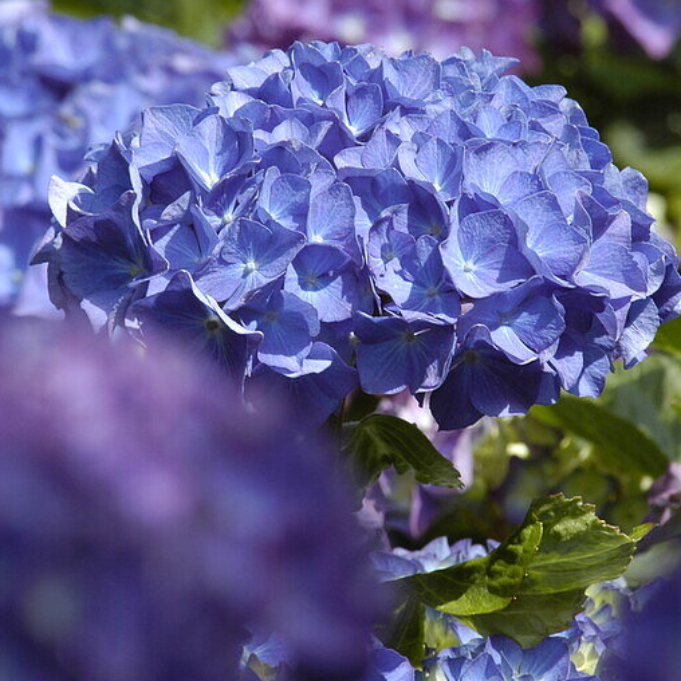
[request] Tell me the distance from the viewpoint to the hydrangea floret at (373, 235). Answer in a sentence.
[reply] The distance from the camera to the hydrangea floret at (373, 235) is 25.9 inches.
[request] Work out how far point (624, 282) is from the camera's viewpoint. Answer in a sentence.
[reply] Measured from the camera, point (624, 282) is 26.3 inches away.
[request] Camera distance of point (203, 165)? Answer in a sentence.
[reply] In this image, the depth of point (203, 165) is roughly 26.5 inches.
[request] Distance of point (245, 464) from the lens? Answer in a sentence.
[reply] The camera sees point (245, 464) at a depth of 22.2 inches.
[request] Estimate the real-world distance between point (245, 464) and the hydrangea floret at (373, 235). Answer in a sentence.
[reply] The actual distance between point (245, 464) and the hydrangea floret at (373, 235) is close to 4.3 inches.
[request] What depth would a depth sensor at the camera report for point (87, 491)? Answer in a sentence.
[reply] The z-distance from the camera to point (87, 491) is 21.4 inches.
